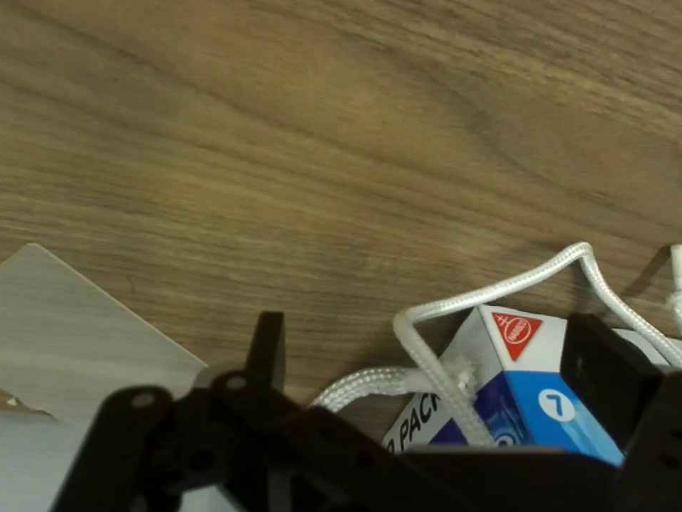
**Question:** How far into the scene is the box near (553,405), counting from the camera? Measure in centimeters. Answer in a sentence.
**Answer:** The distance from the camera to the box near (553,405) is 21.2 centimeters.

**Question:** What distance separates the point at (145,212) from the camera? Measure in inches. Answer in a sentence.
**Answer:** The point at (145,212) has a depth from the camera of 8.2 inches.

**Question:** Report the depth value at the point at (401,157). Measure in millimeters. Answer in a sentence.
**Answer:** Measured from the camera, the point at (401,157) is 205 millimeters away.

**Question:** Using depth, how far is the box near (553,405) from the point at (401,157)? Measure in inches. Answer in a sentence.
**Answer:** From the box near (553,405) to the point at (401,157) it is 4.6 inches.

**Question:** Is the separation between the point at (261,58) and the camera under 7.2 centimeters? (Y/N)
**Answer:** N

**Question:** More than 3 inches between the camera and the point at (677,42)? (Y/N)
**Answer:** Y

